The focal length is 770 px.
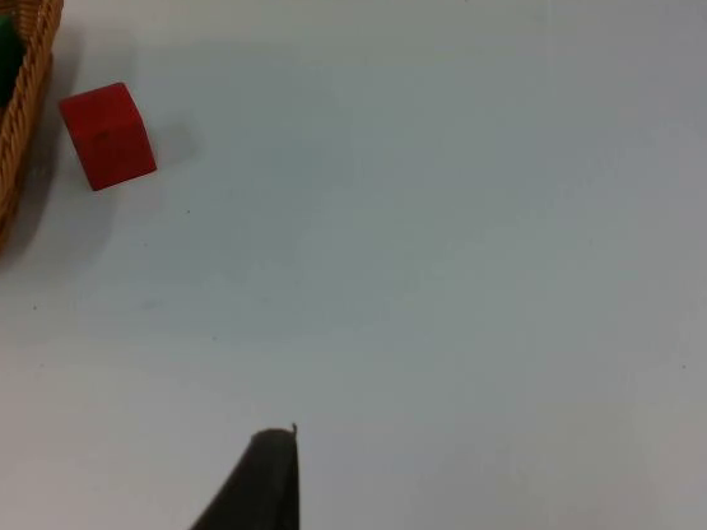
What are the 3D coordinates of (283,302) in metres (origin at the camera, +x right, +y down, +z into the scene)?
(-0.044, 0.024, 0.491)

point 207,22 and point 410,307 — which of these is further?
point 207,22

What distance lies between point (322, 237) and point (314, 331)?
7.8cm

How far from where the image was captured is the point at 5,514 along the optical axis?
0.40m

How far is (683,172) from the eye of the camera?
1.832ft

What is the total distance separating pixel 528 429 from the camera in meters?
0.43

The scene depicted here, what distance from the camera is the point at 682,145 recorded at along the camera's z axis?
57.6 cm

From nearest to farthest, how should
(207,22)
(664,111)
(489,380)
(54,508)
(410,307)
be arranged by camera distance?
(54,508), (489,380), (410,307), (664,111), (207,22)

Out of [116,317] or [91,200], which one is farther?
[91,200]

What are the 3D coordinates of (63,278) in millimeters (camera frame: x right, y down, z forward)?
(-191, 9, 508)

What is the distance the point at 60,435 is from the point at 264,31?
403mm

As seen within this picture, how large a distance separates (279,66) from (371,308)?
0.871 feet

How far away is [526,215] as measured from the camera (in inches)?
21.04

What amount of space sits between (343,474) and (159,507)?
0.320 ft

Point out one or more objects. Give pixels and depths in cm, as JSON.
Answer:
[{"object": "red cube", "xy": [110, 135], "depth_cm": 53.1}]

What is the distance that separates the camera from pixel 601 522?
39.5 centimetres

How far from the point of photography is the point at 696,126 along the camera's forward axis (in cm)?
58.9

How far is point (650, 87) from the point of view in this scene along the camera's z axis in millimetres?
621
